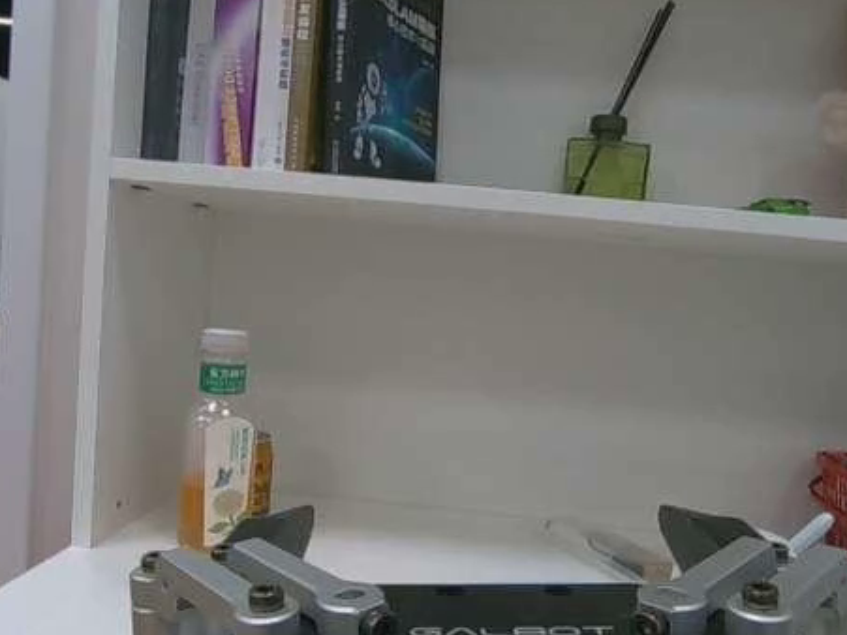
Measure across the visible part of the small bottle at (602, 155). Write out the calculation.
True size ≈ 8.4 cm
Edges: (568, 153), (648, 158)
Size in the image = √((648 − 568)² + (158 − 153)²) = 80 px
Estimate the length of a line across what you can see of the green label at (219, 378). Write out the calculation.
True size ≈ 4.0 cm
Edges: (200, 378), (246, 378)
Size in the image = 246 − 200 = 46 px
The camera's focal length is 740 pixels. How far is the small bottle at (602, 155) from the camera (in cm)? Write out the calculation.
Distance from the camera = focal length × true size ÷ size in the image = 740 × 8.4 ÷ 80 = 77.7 cm
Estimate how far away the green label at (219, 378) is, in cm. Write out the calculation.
Distance from the camera = focal length × true size ÷ size in the image = 740 × 4.0 ÷ 46 = 64.3 cm
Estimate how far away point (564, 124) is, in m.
0.82
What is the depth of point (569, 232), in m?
0.72
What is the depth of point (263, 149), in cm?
66.8
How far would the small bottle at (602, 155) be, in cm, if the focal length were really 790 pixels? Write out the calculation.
Distance from the camera = focal length × true size ÷ size in the image = 790 × 8.4 ÷ 80 = 83.0 cm
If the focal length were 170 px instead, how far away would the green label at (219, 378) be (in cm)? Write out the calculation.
Distance from the camera = focal length × true size ÷ size in the image = 170 × 4.0 ÷ 46 = 14.8 cm
